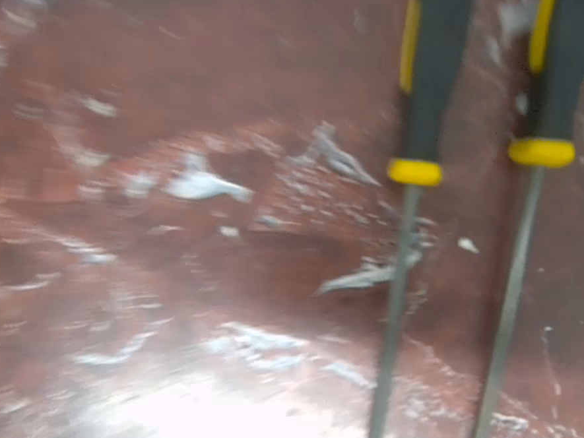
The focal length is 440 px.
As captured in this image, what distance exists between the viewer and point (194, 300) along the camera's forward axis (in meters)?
0.150

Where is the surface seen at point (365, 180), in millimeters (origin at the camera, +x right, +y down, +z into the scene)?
(23, -11, 141)

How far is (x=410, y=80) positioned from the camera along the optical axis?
127 mm

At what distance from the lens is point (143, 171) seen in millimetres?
150

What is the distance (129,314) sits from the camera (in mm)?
154

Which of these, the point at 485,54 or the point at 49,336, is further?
the point at 49,336

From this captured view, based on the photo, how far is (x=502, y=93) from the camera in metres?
0.135

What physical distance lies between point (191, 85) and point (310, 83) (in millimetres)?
38

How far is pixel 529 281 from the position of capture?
13.6 centimetres

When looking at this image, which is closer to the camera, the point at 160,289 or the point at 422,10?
the point at 422,10

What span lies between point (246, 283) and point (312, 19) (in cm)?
7.9

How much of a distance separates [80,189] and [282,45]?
8.1 cm

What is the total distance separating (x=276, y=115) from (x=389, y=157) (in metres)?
0.037

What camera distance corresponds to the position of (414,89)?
0.406ft

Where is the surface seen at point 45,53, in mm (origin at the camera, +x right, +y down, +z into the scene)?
(-82, -50, 152)

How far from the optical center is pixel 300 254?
145 millimetres

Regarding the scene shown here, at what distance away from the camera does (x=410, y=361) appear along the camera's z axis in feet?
0.466

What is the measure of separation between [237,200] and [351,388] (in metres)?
0.070

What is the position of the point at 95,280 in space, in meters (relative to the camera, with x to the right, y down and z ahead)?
(-0.070, 0.021, 0.155)

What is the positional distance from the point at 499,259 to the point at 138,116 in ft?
0.402
